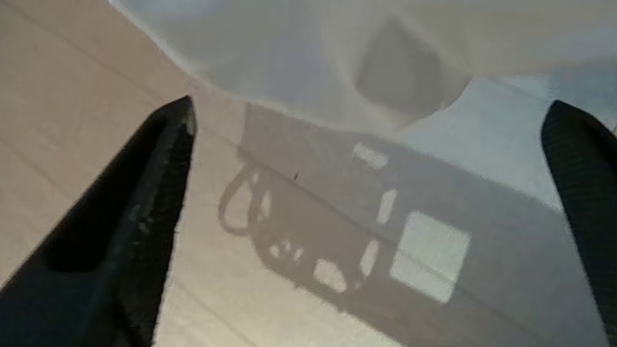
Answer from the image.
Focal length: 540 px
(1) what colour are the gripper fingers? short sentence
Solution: The gripper fingers are black.
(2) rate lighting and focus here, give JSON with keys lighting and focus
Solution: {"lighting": "dim and uneven, with a distinct cast shadow", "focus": "soft, slightly blurry"}
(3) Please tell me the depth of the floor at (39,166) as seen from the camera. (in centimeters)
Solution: 88.3 centimeters
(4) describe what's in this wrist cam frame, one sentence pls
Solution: Two dark gripper fingers reach in from the left and right over a pale plank-like surface, with a soft white sheet-like item at the top and a shadow with bright cutouts in the middle.
